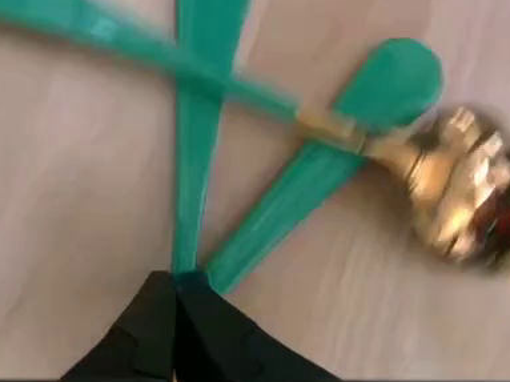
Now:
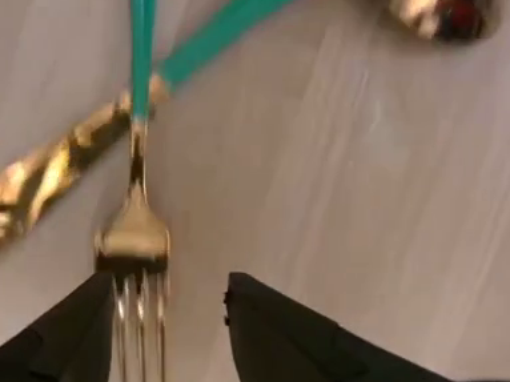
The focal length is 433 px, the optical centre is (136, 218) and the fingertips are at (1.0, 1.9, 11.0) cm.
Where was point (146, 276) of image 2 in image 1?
out of view
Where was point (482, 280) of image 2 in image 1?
out of view
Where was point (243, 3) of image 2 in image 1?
[263, 210]
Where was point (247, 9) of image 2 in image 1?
[268, 219]
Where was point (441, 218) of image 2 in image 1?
out of view
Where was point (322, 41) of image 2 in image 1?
[346, 267]
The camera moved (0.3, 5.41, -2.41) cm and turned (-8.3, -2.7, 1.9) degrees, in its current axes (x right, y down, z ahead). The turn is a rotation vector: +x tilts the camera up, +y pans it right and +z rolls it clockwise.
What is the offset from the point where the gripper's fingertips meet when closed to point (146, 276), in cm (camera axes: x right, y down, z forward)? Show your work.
Match in image 1: out of view, so can't triangulate
Estimated depth: about 15.0 cm
Right of the camera = (x - centre x) * depth / focal length = (146 - 136) * 15.0 / 433 = 0.3 cm
Down from the camera = (y - centre y) * depth / focal length = (276 - 218) * 15.0 / 433 = 2.0 cm
From the fingertips = (right, down, depth) - fingertips = (0.3, 2.0, 15.0) - (1.0, 1.9, 11.0) = (-0.7, 0.1, 4.0) cm
Between the fingers? no
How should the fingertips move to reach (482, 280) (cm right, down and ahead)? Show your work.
Match in image 1: out of view, so can't triangulate
Estimated depth: about 16.3 cm
Right of the camera: about 13.2 cm
Down from the camera: about 2.4 cm
From the fingertips = (right, down, depth) - fingertips = (13.2, 2.4, 16.3) - (1.0, 1.9, 11.0) = (12.2, 0.5, 5.3) cm
Between the fingers? no
